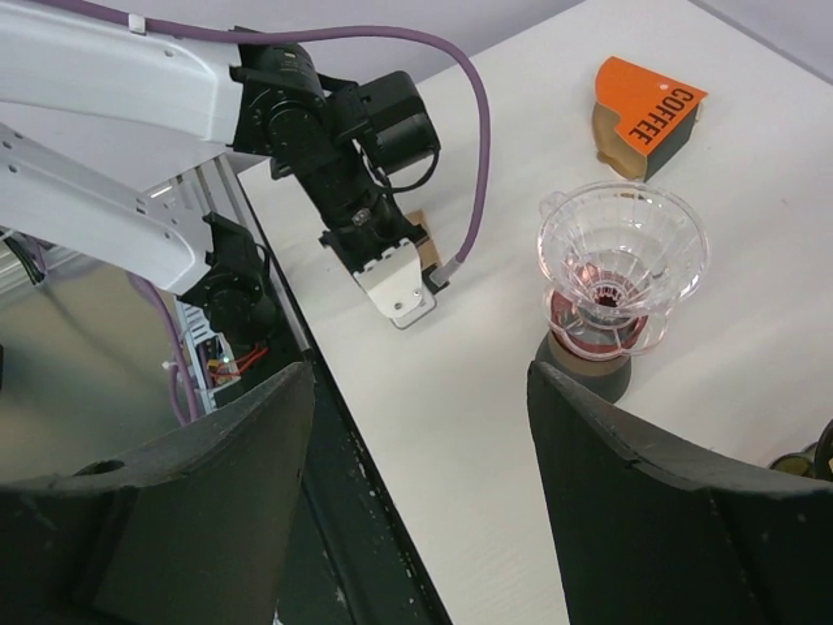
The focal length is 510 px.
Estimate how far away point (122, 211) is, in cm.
38.9
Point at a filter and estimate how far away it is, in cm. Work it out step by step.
Pixel: (622, 246)
Endpoints: (615, 181), (634, 353)
Span in pixels = √((634 − 615)² + (353 − 181)²) = 173 px
Real span ≈ 12.6 cm
Distance = focal length × real span / span in pixels = 510 × 12.6 / 173 = 37.1 cm
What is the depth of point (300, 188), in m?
0.688
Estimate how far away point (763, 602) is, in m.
0.052
